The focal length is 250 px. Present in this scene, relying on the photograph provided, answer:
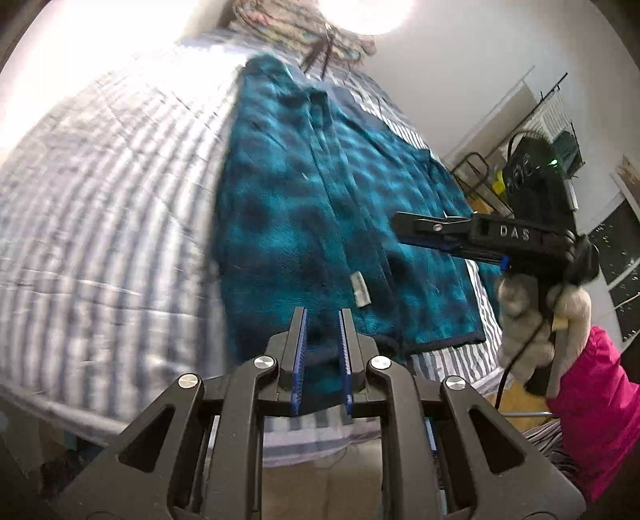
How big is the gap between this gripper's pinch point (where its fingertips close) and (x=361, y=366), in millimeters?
54

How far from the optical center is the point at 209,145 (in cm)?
25.5

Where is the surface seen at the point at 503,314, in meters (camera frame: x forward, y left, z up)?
(0.180, -0.172, -0.054)

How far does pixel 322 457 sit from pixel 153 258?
205 mm

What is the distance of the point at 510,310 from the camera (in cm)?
16.9

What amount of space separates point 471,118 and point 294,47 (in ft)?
6.369

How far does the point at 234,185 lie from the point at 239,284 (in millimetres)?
98

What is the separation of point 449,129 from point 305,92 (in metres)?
2.317

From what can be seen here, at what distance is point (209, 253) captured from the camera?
0.192 meters

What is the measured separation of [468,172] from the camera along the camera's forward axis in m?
2.118

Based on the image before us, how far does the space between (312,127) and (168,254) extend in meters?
0.290

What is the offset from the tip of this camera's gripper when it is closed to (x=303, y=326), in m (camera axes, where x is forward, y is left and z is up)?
(-0.027, 0.008, 0.004)

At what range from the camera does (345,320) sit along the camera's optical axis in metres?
0.107

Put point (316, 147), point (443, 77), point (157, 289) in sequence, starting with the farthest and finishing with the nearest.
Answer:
point (443, 77), point (316, 147), point (157, 289)

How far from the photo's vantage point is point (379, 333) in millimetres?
197

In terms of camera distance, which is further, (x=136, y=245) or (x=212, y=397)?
(x=136, y=245)

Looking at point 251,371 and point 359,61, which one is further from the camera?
point 359,61

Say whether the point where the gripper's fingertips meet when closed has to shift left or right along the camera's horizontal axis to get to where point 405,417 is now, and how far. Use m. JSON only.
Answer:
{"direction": "right", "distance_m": 0.023}

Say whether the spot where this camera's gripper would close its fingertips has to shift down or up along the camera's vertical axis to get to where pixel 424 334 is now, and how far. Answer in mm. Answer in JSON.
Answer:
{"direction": "down", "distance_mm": 50}

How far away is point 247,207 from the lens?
8.01 inches

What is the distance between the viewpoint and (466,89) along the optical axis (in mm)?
1573

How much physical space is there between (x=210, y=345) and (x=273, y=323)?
0.050 metres

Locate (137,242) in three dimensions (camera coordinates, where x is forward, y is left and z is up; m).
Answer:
(0.158, 0.150, 0.011)

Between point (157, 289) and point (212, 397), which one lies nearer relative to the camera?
point (212, 397)

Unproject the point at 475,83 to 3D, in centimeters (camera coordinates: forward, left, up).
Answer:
(151.1, -142.3, 160.7)

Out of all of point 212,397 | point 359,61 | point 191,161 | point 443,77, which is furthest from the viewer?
point 443,77

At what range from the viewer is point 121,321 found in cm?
12.6
